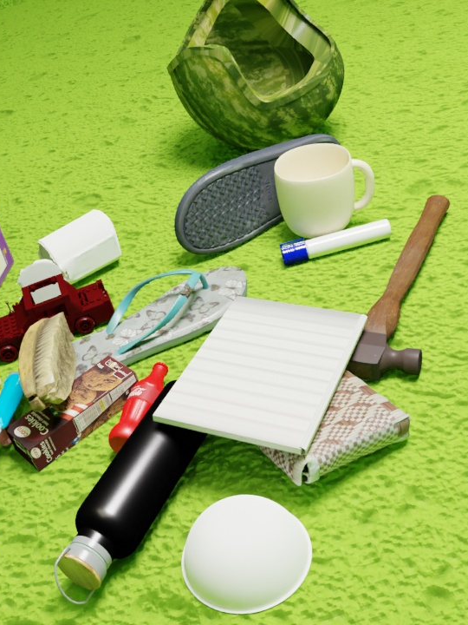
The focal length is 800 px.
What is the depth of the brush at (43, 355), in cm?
86.8
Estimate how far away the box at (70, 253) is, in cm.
107.4
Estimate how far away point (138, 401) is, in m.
0.807
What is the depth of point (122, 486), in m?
0.688
